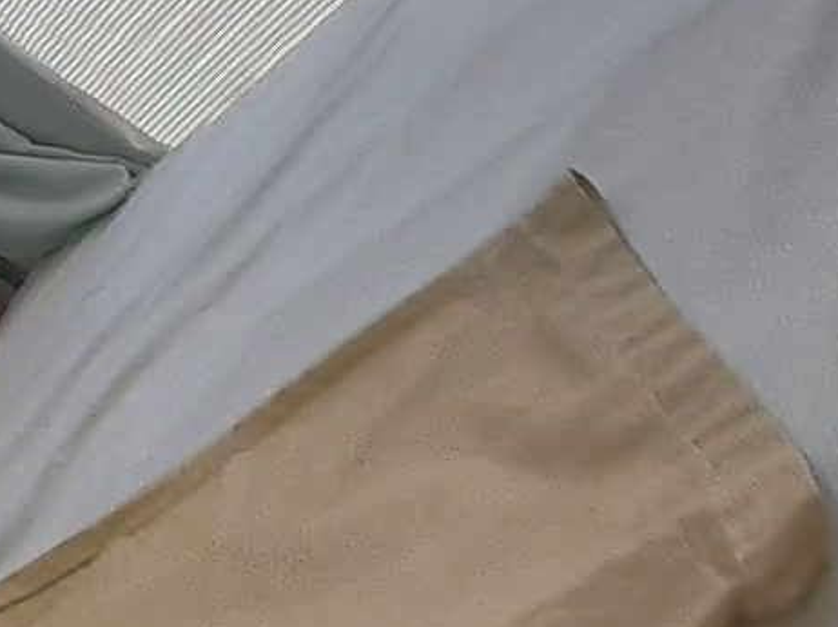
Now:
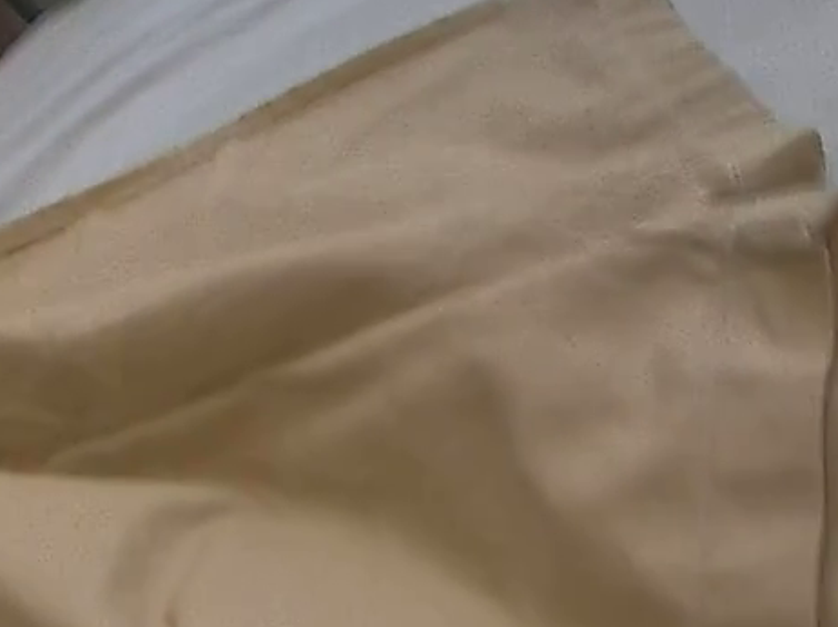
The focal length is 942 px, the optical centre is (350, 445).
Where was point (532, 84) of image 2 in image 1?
[515, 378]
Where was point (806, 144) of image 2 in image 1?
[814, 507]
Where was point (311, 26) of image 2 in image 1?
[283, 297]
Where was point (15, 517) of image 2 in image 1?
out of view
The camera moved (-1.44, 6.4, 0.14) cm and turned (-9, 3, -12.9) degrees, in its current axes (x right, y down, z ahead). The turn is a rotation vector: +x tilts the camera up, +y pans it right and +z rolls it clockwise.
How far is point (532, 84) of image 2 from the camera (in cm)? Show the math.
Same point in image 1: (515, 378)
Lens distortion: too large to triangulate
Depth ≈ 30.9 cm
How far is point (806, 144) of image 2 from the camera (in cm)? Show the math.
Same point in image 1: (814, 507)
Lens distortion: too large to triangulate
Depth ≈ 18.1 cm
